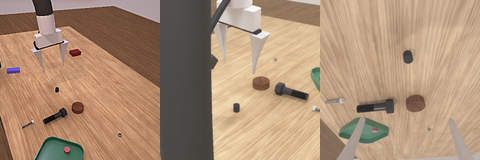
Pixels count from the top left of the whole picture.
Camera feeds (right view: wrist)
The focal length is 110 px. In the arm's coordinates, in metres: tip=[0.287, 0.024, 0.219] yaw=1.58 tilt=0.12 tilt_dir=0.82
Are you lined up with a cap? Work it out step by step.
Cap: at (408, 57)
Spot straight below the gripper: (400, 54)
Gap right in the picture: about 0.011 m
Gap up in the picture: about 0.005 m (as if seen from straight overhead; perspective puts the point's pixel below the landing spot)
Picture right, in the arm's axes = (cos(yaw), sin(yaw)) = (cos(1.58), sin(1.58)) = (-0.009, 1.000)
Picture up, in the arm's axes = (-sin(yaw), cos(yaw)) = (-1.000, -0.009)
Move = gap right * picture right + gap up * picture up = 0.011 * (-0.009, 1.000) + 0.005 * (-1.000, -0.009) = (-0.005, 0.011) m
Goal = tip + move = (0.287, 0.024) + (-0.005, 0.011) = (0.282, 0.035) m
Length of the move = sqrt((-0.005)^2 + 0.011^2) = 0.012 m
Lined up (within 0.02 m)? 0.012 < 0.02, so yes
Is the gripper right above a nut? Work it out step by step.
Nut: at (429, 129)
Spot straight below the gripper: (400, 54)
Gap right in the picture: about 0.095 m
Gap up in the picture: about -0.316 m
Picture right, in the arm's axes = (cos(yaw), sin(yaw)) = (cos(1.58), sin(1.58)) = (-0.009, 1.000)
Picture up, in the arm's axes = (-sin(yaw), cos(yaw)) = (-1.000, -0.009)
Move = gap right * picture right + gap up * picture up = 0.095 * (-0.009, 1.000) + (-0.316) * (-1.000, -0.009) = (0.315, 0.098) m
Goal = tip + move = (0.287, 0.024) + (0.315, 0.098) = (0.602, 0.122) m
Length of the move = sqrt(0.315^2 + 0.098^2) = 0.330 m
Lined up (within 0.02 m)? 0.330 >= 0.02, so no
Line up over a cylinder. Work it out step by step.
Cylinder: at (415, 103)
Spot straight below the gripper: (400, 54)
Gap right in the picture: about 0.031 m
Gap up in the picture: about -0.125 m
Picture right, in the arm's axes = (cos(yaw), sin(yaw)) = (cos(1.58), sin(1.58)) = (-0.009, 1.000)
Picture up, in the arm's axes = (-sin(yaw), cos(yaw)) = (-1.000, -0.009)
Move = gap right * picture right + gap up * picture up = 0.031 * (-0.009, 1.000) + (-0.125) * (-1.000, -0.009) = (0.125, 0.032) m
Goal = tip + move = (0.287, 0.024) + (0.125, 0.032) = (0.412, 0.056) m
Length of the move = sqrt(0.125^2 + 0.032^2) = 0.129 m
Lined up already (within 0.02 m)? 0.129 >= 0.02, so no
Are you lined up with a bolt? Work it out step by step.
Bolt: at (377, 107)
Spot straight below the gripper: (400, 54)
Gap right in the picture: about -0.062 m
Gap up in the picture: about -0.132 m
Picture right, in the arm's axes = (cos(yaw), sin(yaw)) = (cos(1.58), sin(1.58)) = (-0.009, 1.000)
Picture up, in the arm's axes = (-sin(yaw), cos(yaw)) = (-1.000, -0.009)
Move = gap right * picture right + gap up * picture up = -0.062 * (-0.009, 1.000) + (-0.132) * (-1.000, -0.009) = (0.133, -0.061) m
Goal = tip + move = (0.287, 0.024) + (0.133, -0.061) = (0.420, -0.037) m
Length of the move = sqrt(0.133^2 + (-0.061)^2) = 0.146 m
Lined up (within 0.02 m)? 0.146 >= 0.02, so no
